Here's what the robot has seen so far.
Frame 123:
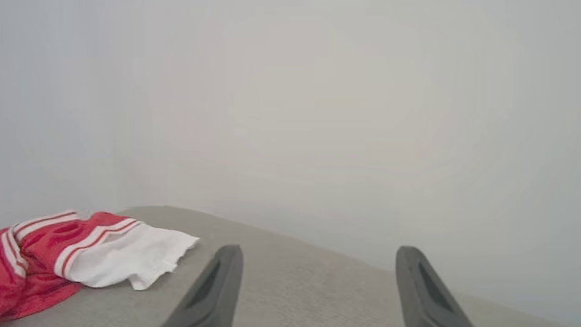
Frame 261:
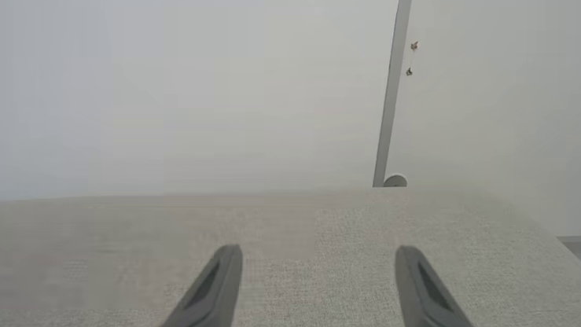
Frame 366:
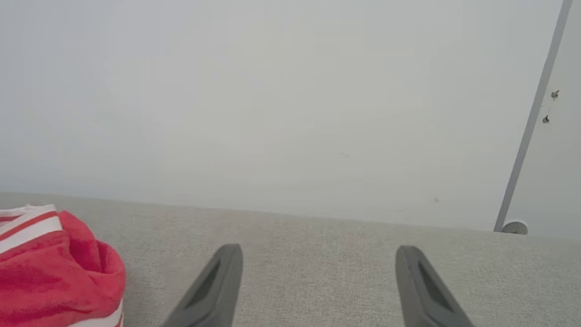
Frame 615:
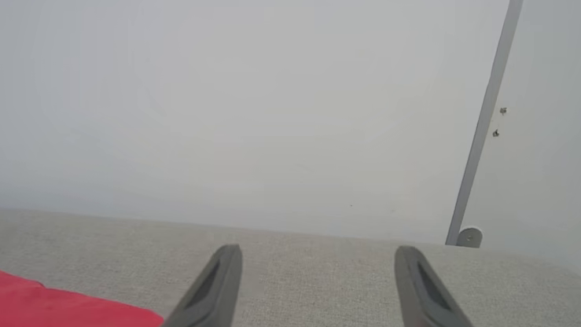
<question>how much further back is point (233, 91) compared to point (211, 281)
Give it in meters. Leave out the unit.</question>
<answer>0.485</answer>
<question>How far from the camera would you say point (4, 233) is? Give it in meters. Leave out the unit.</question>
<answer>0.466</answer>
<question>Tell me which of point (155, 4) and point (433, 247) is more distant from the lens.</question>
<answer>point (155, 4)</answer>
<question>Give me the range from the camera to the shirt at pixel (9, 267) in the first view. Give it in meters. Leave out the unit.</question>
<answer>0.379</answer>
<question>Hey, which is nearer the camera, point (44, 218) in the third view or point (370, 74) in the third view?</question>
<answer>point (44, 218) in the third view</answer>
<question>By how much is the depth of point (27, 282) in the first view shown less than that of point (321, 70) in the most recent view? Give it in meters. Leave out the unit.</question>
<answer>0.161</answer>
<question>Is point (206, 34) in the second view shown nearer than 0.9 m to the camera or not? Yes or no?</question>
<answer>yes</answer>
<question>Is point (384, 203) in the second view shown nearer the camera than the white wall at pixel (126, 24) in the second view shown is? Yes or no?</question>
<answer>yes</answer>
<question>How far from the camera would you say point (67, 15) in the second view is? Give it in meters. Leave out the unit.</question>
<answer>0.482</answer>
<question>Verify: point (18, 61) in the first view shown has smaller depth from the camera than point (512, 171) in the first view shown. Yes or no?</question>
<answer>no</answer>
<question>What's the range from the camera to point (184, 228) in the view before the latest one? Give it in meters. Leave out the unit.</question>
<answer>0.407</answer>
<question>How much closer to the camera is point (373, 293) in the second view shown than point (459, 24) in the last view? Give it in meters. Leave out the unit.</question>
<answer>0.226</answer>
